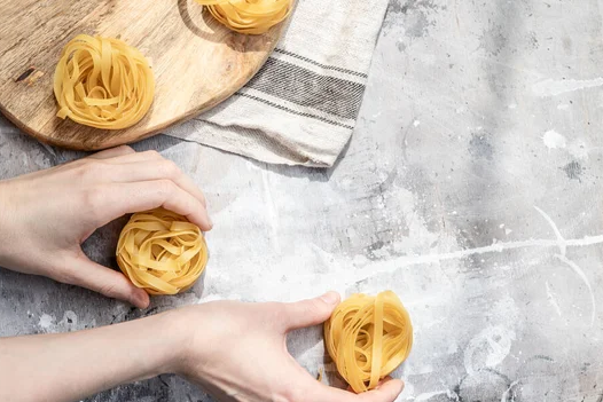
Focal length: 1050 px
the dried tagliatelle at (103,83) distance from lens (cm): 73.1
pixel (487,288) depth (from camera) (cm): 78.7
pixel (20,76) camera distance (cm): 73.8
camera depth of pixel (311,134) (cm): 77.0
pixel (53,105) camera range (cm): 73.9
